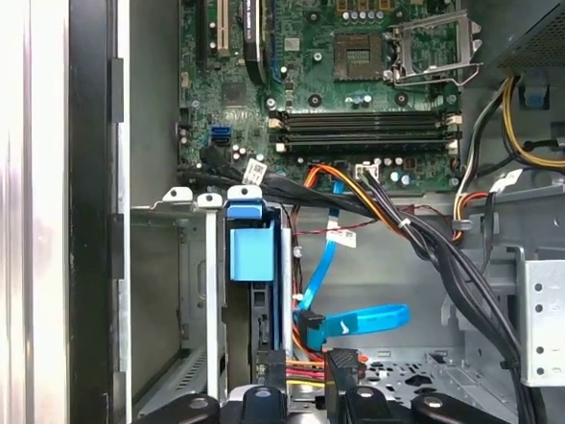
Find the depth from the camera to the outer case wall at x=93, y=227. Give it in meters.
0.177 m or so.
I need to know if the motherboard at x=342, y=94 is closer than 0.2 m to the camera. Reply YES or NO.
NO
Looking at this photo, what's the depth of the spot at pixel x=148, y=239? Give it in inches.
Roughly 10.7 in from the viewpoint.
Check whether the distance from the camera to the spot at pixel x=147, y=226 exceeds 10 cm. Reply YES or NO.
YES
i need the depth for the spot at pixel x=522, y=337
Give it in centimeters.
Its depth is about 18.2 cm.
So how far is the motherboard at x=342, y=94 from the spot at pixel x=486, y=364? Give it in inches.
My estimate is 9.8 in.
